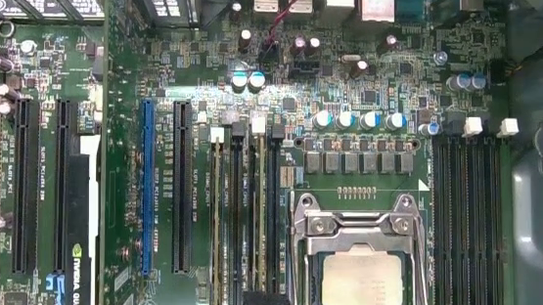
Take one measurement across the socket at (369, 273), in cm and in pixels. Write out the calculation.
Actual size ~ 6.7 cm
Opposite edges: (302, 273), (425, 273)
Apparent size = 425 - 302 = 123 px
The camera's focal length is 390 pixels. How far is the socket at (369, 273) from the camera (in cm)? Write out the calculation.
Depth = focal length * actual size / apparent size = 390 * 6.7 / 123 = 21.2 cm
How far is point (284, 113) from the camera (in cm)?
21.4
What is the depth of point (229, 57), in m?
0.214
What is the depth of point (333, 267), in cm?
20.5
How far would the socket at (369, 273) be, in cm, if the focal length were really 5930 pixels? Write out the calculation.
Depth = focal length * actual size / apparent size = 5930 * 6.7 / 123 = 323.0 cm
